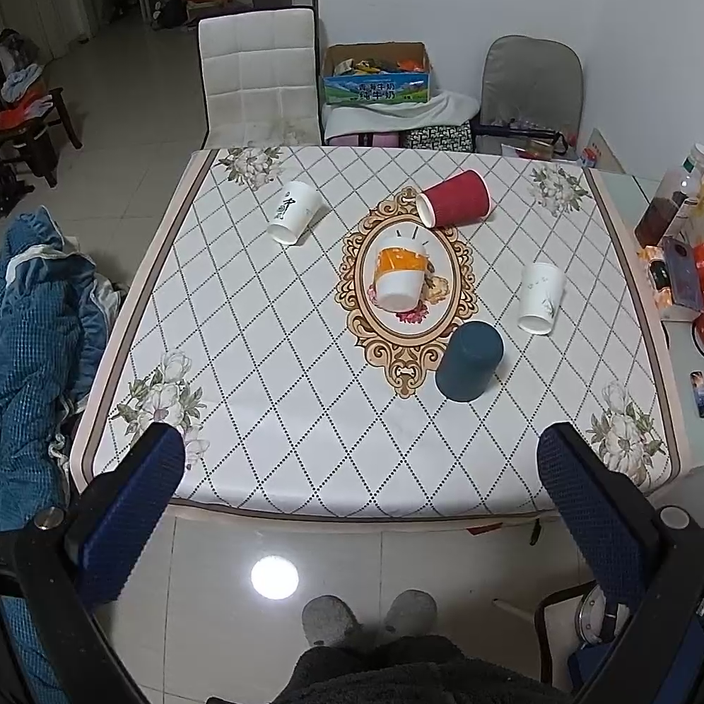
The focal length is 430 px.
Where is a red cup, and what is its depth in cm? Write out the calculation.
Position in the image: (454, 197)
Edges: (442, 181), (464, 225)
Apparent size = sqrt((464 - 442)**2 + (225 - 181)**2) = 49 px
Real size ~ 8.3 cm
Depth = focal length * real size / apparent size = 430 * 8.3 / 49 = 72.8 cm
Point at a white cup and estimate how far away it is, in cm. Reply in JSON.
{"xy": [541, 297], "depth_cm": 58.6}
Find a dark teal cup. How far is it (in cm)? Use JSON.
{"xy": [468, 360], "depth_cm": 48.2}
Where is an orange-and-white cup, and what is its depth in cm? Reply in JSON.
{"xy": [399, 270], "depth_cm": 60.0}
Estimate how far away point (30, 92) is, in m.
1.638
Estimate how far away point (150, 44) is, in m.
3.156
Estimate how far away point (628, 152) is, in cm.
111.0
